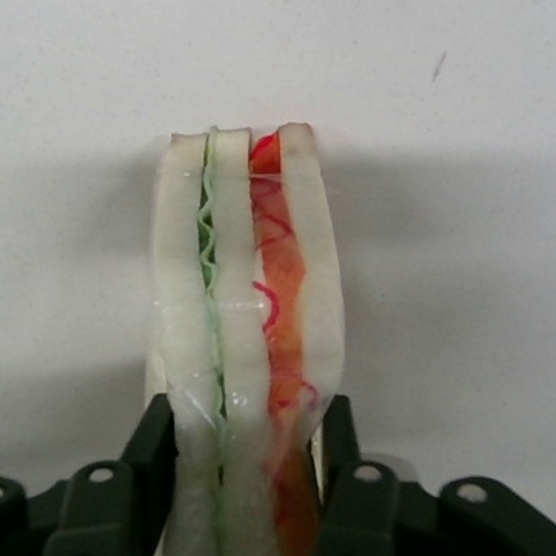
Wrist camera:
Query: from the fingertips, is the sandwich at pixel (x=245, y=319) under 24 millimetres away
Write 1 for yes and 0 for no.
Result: 0
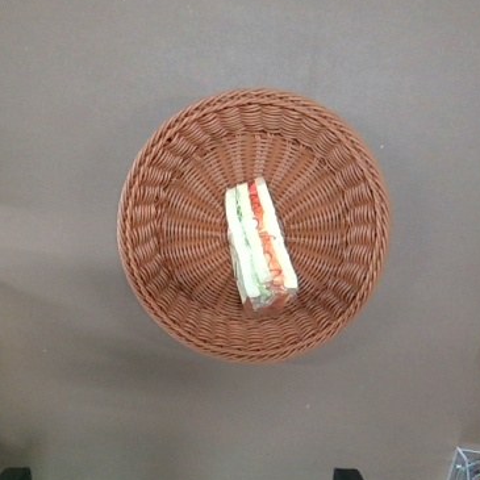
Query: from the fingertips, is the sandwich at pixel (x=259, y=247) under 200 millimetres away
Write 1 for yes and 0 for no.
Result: 0
